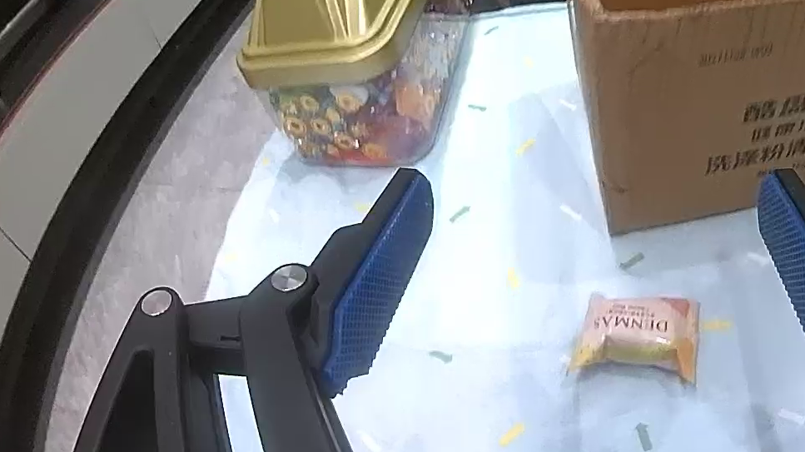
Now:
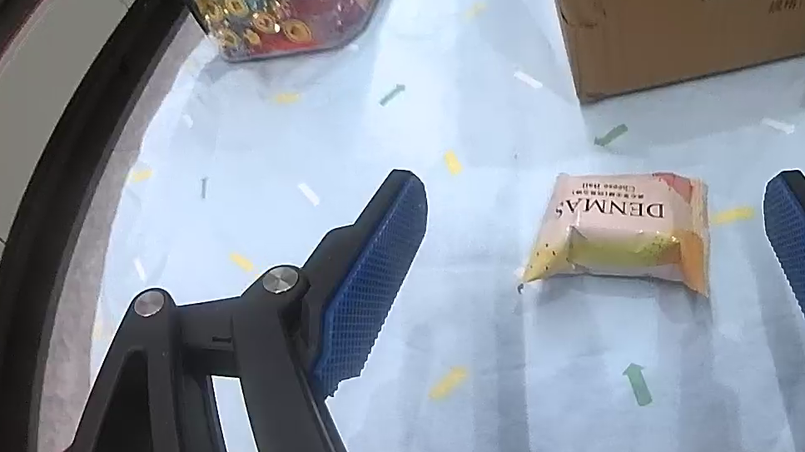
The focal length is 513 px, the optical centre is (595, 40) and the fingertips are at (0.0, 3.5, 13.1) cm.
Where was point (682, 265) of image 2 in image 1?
[678, 361]
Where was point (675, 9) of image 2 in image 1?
[684, 180]
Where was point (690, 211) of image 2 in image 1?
[686, 323]
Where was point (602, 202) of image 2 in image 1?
[627, 319]
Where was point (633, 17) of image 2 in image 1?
[654, 186]
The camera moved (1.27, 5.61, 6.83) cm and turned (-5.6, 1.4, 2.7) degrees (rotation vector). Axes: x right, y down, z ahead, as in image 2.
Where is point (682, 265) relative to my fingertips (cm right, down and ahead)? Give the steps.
Same point in image 1: (678, 361)
Lens distortion: too large to triangulate
Depth: about 14.5 cm
Right of the camera: about 2.7 cm
Down from the camera: about 6.9 cm
From the fingertips = (right, down, depth) - fingertips = (2.7, 6.9, 14.5) - (0.0, 3.5, 13.1) = (2.7, 3.4, 1.4) cm
Between the fingers? no
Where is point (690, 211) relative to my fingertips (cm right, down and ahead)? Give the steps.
Same point in image 1: (686, 323)
Lens distortion: too large to triangulate
Depth: about 16.5 cm
Right of the camera: about 3.2 cm
Down from the camera: about 5.8 cm
From the fingertips = (right, down, depth) - fingertips = (3.2, 5.8, 16.5) - (0.0, 3.5, 13.1) = (3.2, 2.3, 3.4) cm
Between the fingers? no
